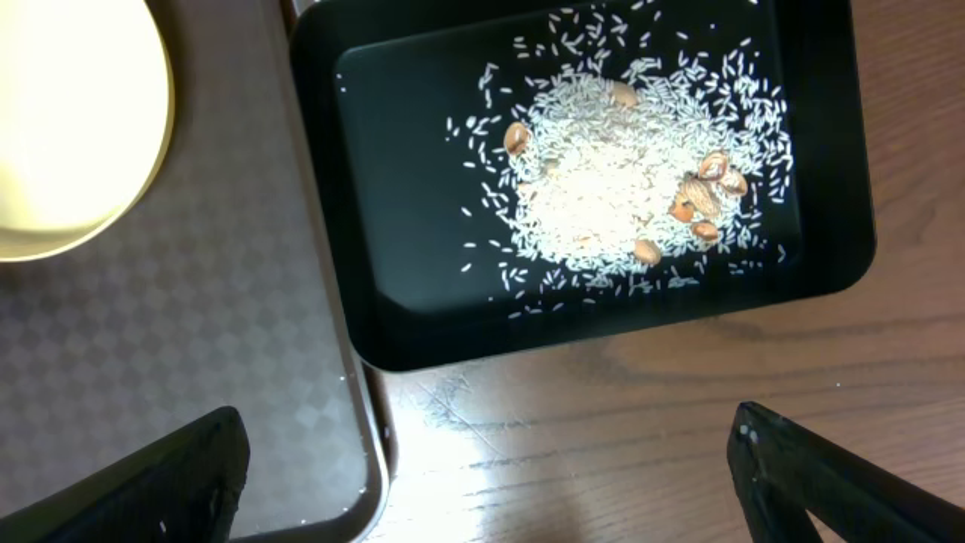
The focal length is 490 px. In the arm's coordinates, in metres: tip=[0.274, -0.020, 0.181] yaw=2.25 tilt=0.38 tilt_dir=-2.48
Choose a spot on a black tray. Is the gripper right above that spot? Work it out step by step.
Black tray: at (403, 52)
Going straight down, the gripper lands at: (476, 311)
Error right in the image ≈ -0.042 m
Error up in the image ≈ 0.146 m
Image right, in the arm's axes = (cos(yaw), sin(yaw)) = (cos(2.25), sin(2.25)) = (-0.628, 0.778)
Image up, in the arm's axes = (-sin(yaw), cos(yaw)) = (-0.778, -0.628)
Move = error right × image right + error up × image up = -0.042 × (-0.628, 0.778) + 0.146 × (-0.778, -0.628) = (-0.087, -0.124) m
Goal = tip + move = (0.274, -0.020) + (-0.087, -0.124) = (0.187, -0.144) m
Length of the move = √((-0.087)² + (-0.124)²) = 0.151 m
Lined up (within 0.02 m)? 0.151 ≥ 0.02, so no
